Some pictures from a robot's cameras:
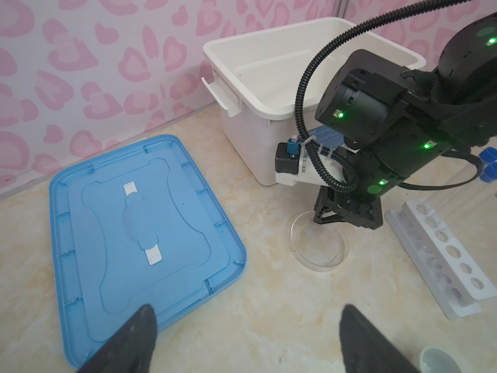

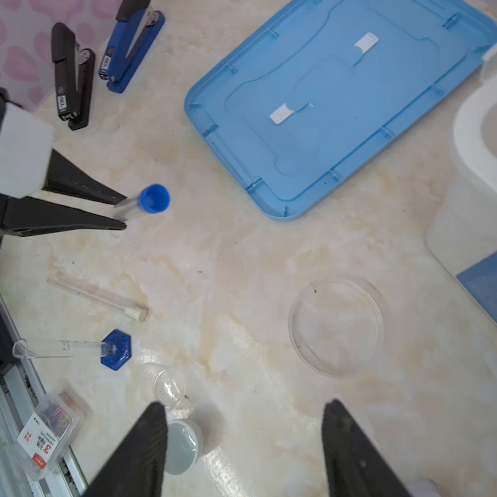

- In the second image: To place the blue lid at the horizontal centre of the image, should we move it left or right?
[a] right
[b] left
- [b]
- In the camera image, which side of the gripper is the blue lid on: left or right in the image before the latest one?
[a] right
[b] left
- [b]
